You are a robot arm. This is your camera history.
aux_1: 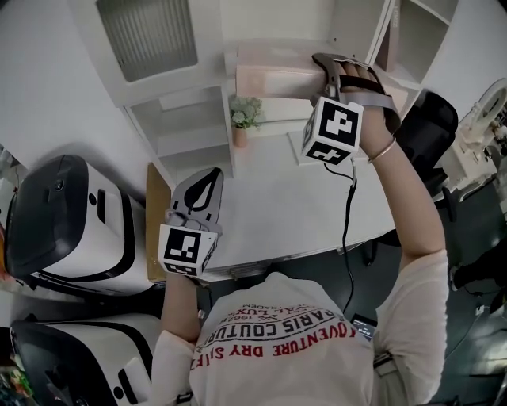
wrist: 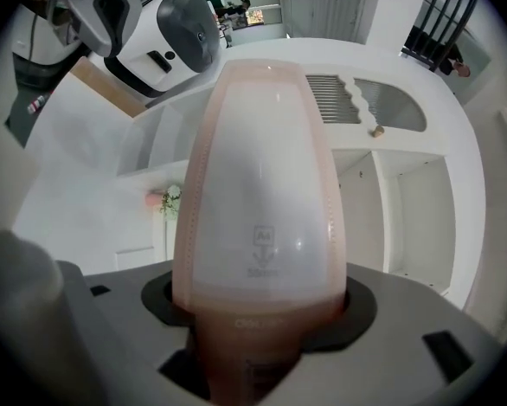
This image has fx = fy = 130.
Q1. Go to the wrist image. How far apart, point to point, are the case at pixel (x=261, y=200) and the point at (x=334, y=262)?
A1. 5.9 cm

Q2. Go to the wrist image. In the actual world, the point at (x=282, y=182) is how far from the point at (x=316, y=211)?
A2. 2.7 cm

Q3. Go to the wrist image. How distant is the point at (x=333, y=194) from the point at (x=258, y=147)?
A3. 5.9 cm

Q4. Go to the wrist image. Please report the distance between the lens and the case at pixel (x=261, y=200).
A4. 7.6 cm

